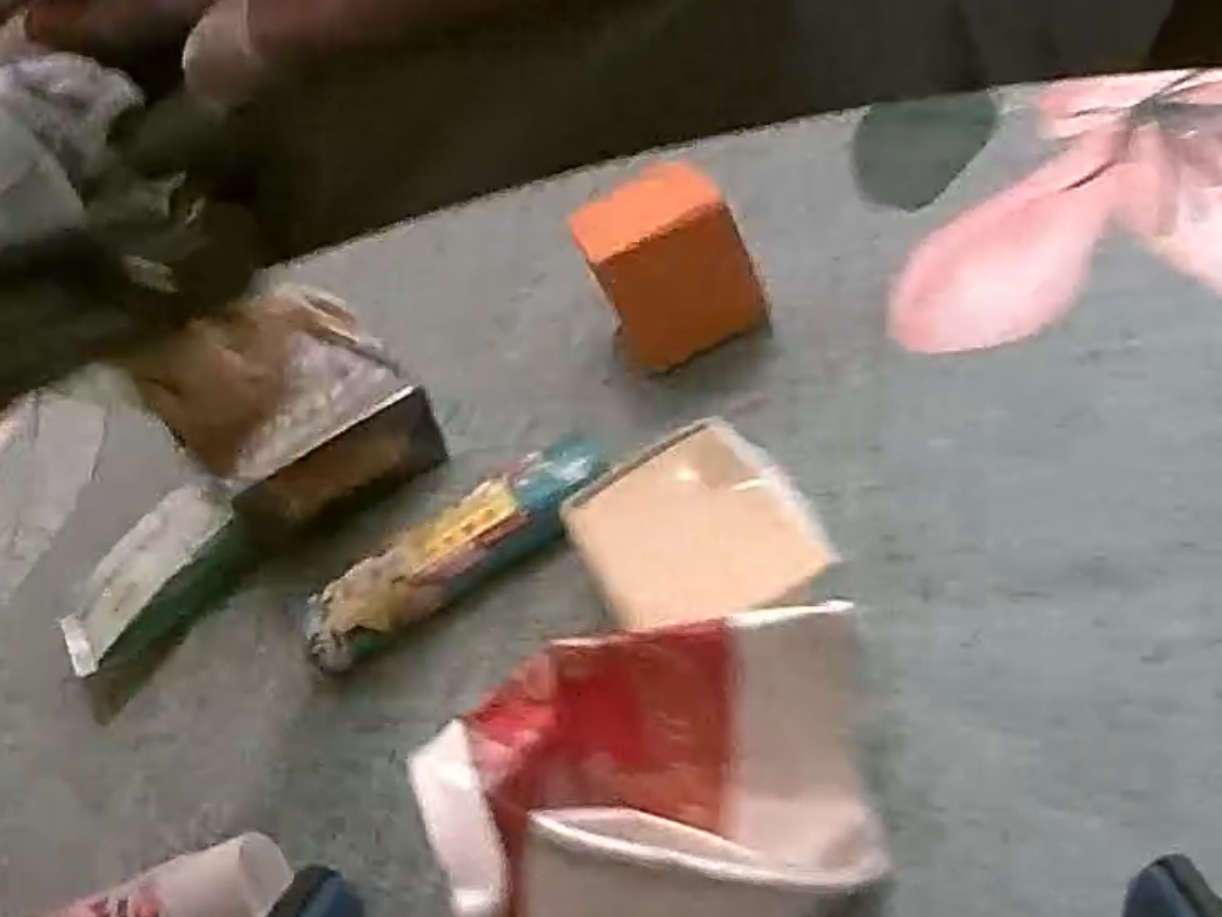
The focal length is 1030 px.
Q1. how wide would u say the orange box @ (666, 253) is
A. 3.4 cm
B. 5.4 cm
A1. A

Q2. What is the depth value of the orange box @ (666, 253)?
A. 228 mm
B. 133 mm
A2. A

